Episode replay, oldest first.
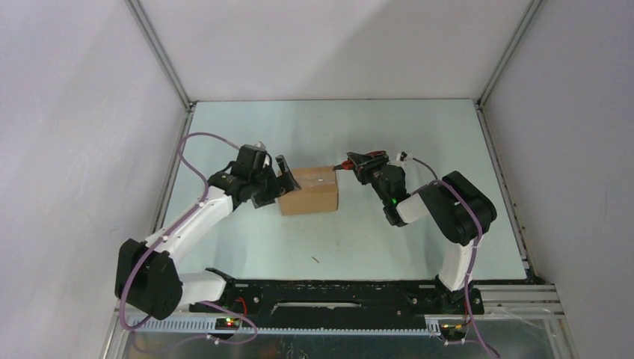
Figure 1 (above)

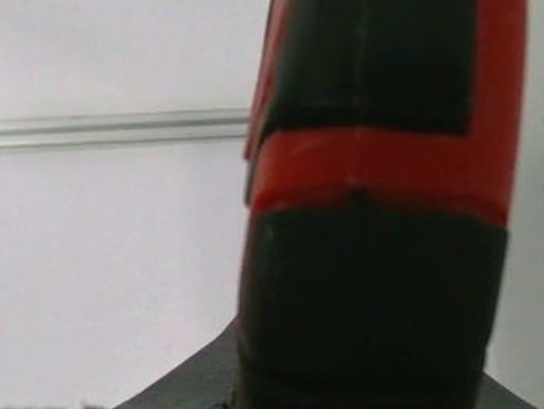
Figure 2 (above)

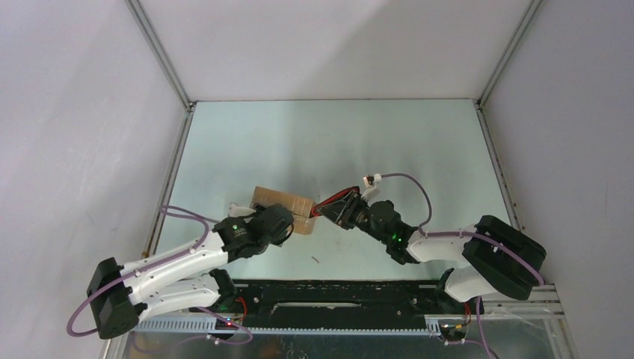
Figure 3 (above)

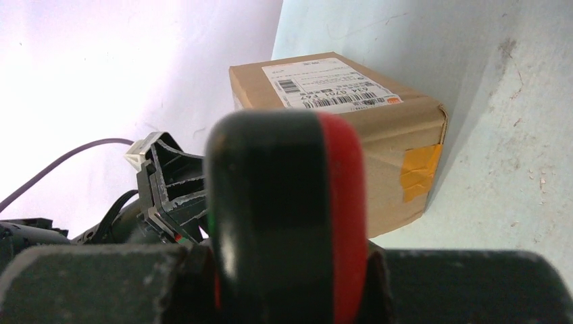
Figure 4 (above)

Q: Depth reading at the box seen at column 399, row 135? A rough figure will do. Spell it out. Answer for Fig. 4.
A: Eighteen centimetres
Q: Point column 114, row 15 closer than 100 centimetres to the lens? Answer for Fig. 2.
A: Yes
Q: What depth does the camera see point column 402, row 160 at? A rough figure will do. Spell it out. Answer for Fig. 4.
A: Nineteen centimetres
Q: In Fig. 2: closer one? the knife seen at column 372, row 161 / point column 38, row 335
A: The knife seen at column 372, row 161
